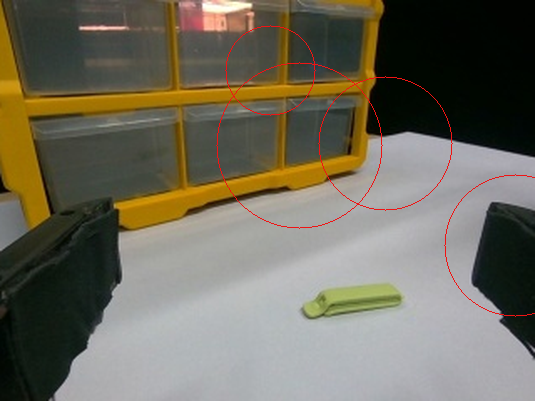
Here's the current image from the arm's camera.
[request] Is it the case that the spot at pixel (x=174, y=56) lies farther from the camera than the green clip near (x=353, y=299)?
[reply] Yes
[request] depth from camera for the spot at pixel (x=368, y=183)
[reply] Approx. 0.462 meters
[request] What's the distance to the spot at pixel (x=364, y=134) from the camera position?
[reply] Approx. 0.474 meters
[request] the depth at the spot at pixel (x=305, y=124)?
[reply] Approx. 0.421 meters
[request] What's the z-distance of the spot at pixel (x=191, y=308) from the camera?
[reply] Approx. 0.230 meters
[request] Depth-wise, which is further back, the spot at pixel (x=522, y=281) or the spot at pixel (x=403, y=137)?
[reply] The spot at pixel (x=403, y=137)
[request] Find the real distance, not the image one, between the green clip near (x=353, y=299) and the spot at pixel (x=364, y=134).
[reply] Approx. 0.298 meters
